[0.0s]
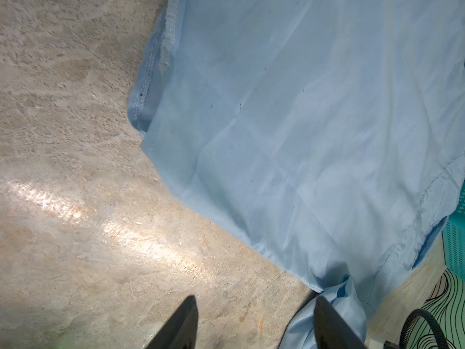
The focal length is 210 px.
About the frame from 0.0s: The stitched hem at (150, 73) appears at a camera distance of 178 mm.
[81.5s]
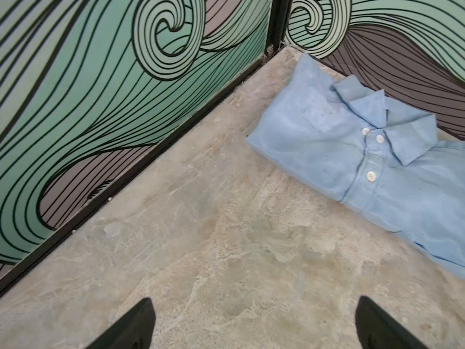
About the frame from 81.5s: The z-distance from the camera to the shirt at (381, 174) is 237 mm.
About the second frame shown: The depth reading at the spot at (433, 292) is 208 mm.
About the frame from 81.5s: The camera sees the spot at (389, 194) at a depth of 225 mm.
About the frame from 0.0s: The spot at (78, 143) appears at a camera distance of 176 mm.
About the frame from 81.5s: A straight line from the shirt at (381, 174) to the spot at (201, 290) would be 238 mm long.
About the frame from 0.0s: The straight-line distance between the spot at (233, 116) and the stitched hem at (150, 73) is 75 mm.
